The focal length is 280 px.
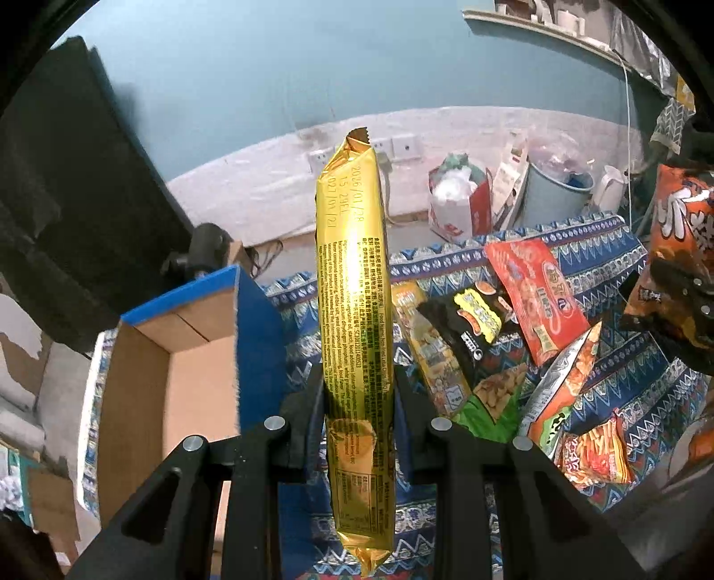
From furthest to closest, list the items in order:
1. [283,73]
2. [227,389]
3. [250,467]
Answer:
[283,73], [227,389], [250,467]

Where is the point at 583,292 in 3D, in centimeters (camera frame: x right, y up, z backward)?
(32.8, 1.3, -29.4)

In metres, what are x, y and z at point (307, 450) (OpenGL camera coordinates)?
(-0.014, -0.043, -0.069)

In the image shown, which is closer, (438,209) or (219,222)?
(438,209)

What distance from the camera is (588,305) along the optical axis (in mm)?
283

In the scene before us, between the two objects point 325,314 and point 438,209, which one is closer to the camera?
point 325,314

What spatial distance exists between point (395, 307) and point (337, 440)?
20.6 cm

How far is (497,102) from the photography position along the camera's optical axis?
572mm

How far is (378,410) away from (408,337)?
0.610 ft

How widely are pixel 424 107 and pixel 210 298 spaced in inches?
28.60

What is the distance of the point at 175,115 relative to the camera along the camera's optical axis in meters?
0.53

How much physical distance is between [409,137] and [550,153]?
0.43 m

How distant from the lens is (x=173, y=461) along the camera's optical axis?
5.3 cm

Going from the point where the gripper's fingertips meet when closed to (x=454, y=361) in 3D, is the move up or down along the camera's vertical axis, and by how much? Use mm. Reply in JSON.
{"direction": "down", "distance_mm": 25}

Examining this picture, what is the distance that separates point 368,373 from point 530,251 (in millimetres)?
276

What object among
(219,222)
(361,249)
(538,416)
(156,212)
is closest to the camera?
(361,249)

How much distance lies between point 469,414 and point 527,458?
15.1 centimetres

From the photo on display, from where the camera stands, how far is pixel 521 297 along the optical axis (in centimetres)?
26.3

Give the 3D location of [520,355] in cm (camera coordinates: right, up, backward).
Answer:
(19.3, -6.3, -27.7)

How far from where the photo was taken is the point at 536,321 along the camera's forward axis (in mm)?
247

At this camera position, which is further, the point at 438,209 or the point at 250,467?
the point at 438,209

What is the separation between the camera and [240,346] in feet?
0.69

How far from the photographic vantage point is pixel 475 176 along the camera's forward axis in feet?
2.14

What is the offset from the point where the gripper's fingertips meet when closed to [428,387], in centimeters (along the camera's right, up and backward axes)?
(6.9, -4.7, -11.4)

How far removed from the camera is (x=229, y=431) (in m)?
0.28

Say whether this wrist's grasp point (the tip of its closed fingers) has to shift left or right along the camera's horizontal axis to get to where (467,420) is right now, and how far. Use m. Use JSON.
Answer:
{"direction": "right", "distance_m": 0.088}

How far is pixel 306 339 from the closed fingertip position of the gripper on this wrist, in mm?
196
